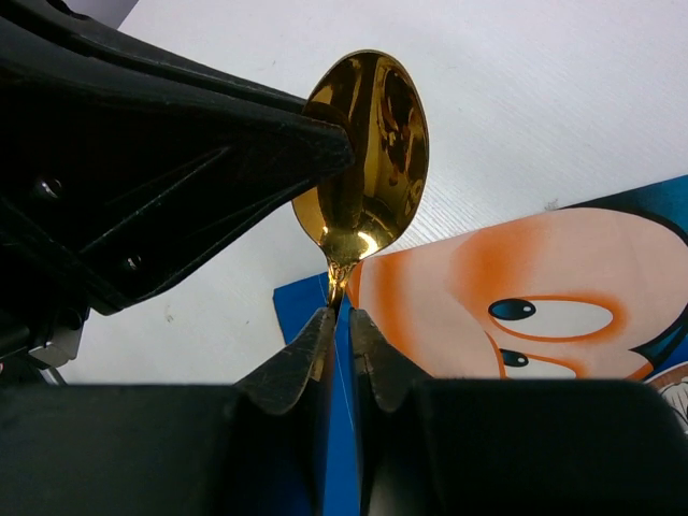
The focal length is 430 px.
how far away is the surface at [400, 258] from the camera in this shot
In mm, please. Answer in a sentence. The picture puts the surface at [400, 258] at a depth of 352mm.
Depth reading at the surface at [675, 134]? In mm, please. Answer in a sentence. The camera sees the surface at [675, 134] at a depth of 305mm.
Straight-line distance, the surface at [517, 51] to the surface at [662, 109]? In mm, please. Answer in a sentence. The 3D distance between the surface at [517, 51] and the surface at [662, 109] comes to 116mm.
Which of the surface at [270, 155] and the surface at [95, 456] is the camera farther from? Answer in a sentence. Given the surface at [270, 155] and the surface at [95, 456], the farther one from the lens is the surface at [270, 155].
distance camera the surface at [662, 109]
In mm, please. Answer in a sentence. From the lens, the surface at [662, 109] is about 309mm away.
Estimate the distance between the camera and the surface at [462, 112]. In mm, please. Answer in a sentence. From the lens, the surface at [462, 112] is about 352mm away.
